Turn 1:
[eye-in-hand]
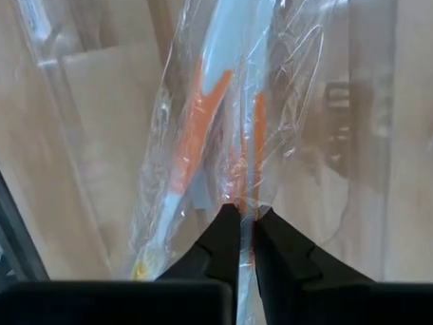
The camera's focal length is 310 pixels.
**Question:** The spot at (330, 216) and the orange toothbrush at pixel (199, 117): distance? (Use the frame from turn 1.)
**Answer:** Looks like 7.9 centimetres.

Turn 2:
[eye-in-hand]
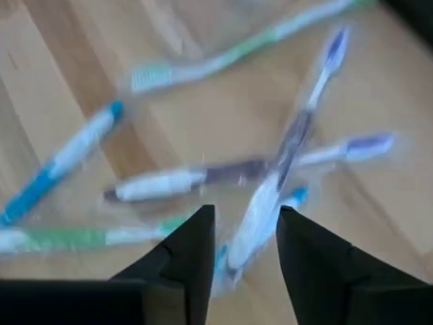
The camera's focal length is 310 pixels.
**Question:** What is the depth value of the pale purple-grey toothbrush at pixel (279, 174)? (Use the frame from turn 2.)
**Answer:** Depth: 19.5 centimetres.

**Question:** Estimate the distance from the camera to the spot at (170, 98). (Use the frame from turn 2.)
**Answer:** Somewhere near 22.2 centimetres.

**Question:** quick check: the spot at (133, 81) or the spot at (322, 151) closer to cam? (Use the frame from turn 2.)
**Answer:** It's the spot at (322, 151).

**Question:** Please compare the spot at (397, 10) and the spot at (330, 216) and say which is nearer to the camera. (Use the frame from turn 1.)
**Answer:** The spot at (397, 10) is nearer the lens.

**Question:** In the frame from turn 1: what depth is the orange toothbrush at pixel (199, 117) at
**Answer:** The camera is 13.1 centimetres from the orange toothbrush at pixel (199, 117).

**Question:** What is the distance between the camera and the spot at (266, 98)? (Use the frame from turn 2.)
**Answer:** 21.4 centimetres, roughly.

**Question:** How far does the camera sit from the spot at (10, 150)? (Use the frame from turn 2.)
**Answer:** That's 22.6 centimetres.

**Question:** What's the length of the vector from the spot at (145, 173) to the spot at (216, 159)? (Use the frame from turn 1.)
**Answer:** Roughly 3.6 centimetres in a straight line.

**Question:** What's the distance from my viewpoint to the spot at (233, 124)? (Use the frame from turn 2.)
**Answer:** About 21.1 centimetres.

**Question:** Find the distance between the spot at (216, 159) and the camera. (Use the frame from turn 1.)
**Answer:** 14.1 centimetres, roughly.

